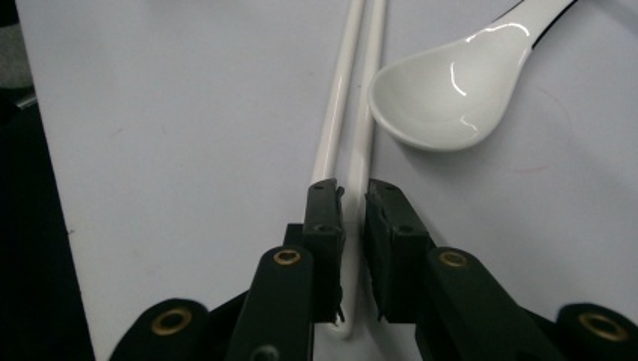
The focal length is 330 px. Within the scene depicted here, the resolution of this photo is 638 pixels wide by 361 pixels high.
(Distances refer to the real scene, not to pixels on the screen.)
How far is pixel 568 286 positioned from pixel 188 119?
151mm

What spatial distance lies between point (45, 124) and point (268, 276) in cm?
15.9

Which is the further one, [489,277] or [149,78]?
[149,78]

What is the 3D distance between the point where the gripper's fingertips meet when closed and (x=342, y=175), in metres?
0.013

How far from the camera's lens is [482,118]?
113mm

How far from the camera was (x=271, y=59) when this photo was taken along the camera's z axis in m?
0.149

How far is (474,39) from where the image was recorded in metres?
0.126

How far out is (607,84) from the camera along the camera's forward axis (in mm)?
121

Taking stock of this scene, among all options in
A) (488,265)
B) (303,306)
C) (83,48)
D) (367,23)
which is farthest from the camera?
(83,48)

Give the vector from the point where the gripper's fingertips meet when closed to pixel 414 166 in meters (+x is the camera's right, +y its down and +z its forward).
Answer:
(0.026, -0.012, 0.007)

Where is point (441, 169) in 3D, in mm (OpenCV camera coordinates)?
(44, -4, 118)

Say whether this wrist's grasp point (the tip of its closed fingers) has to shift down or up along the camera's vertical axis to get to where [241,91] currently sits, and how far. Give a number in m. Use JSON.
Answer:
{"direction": "up", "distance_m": 0.046}

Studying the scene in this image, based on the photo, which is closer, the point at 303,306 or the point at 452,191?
the point at 303,306

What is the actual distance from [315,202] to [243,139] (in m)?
0.064

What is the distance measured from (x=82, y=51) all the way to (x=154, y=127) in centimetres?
7.2

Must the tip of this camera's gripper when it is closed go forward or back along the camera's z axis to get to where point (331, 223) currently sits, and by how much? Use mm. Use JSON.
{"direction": "back", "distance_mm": 38}

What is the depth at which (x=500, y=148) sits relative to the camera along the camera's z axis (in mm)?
118

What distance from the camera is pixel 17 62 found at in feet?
3.681

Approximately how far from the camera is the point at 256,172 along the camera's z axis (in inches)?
5.05

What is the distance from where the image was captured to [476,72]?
124mm

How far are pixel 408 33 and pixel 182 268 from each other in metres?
0.134

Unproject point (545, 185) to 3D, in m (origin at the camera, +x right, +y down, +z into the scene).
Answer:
(0.077, 0.002, 0.110)

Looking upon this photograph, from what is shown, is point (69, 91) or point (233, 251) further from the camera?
point (69, 91)

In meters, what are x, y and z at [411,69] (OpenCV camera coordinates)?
(0.035, -0.042, 0.124)

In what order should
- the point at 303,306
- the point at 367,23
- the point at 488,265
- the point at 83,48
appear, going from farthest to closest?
the point at 83,48 > the point at 367,23 > the point at 488,265 > the point at 303,306

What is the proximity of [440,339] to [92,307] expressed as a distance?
0.120 m

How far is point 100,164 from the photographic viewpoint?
141 mm
